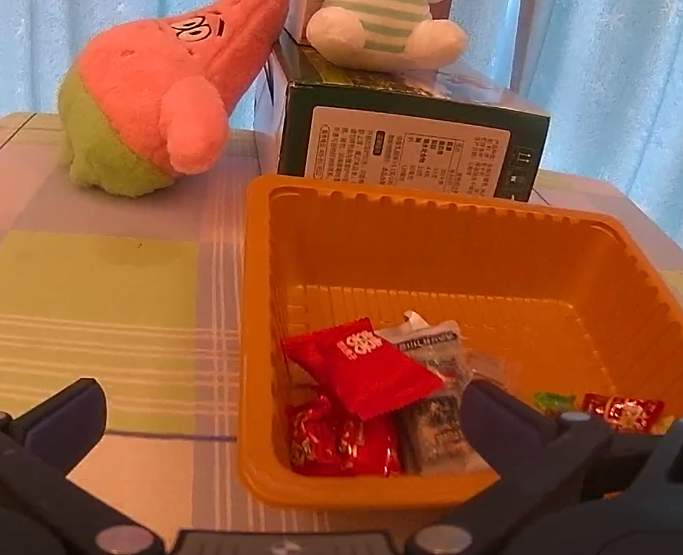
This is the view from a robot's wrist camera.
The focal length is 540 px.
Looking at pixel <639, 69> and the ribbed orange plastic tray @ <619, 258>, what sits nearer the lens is the ribbed orange plastic tray @ <619, 258>.
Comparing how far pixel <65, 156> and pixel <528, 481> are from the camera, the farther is pixel <65, 156>.
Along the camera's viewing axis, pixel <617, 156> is 71 cm out.
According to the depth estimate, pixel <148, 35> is 40 cm from the camera.
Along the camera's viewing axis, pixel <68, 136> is 40 cm out.
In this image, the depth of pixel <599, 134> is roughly 71 cm.
